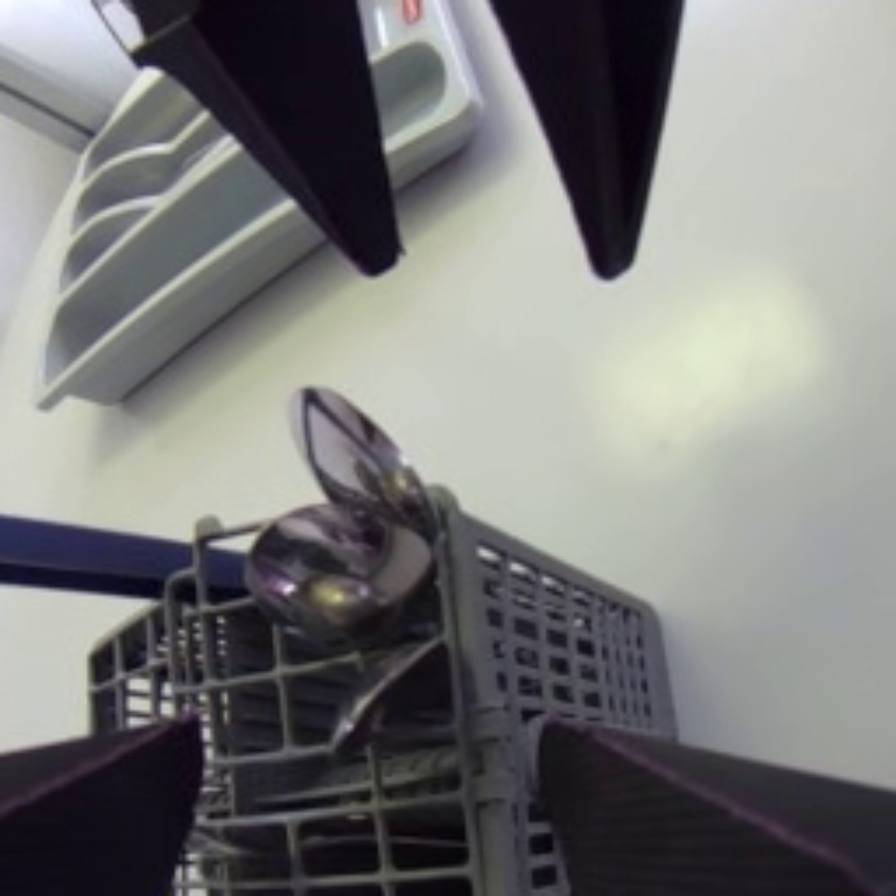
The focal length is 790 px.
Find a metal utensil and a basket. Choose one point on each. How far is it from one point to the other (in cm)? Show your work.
Metal utensil: pixel (337, 561), depth ≈ 15.1 cm
Basket: pixel (390, 852), depth ≈ 15.2 cm
Difference in the image plane ≈ 6.0 cm
Depth difference = 15.2 − 15.1 = 0.1 cm
Straight-line distance = √(difference in the image plane² + depth difference²) = √(6.0² + 0.1²) = 6.0 cm
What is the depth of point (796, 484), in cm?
22.4
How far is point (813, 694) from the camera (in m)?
0.206
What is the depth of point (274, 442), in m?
0.407
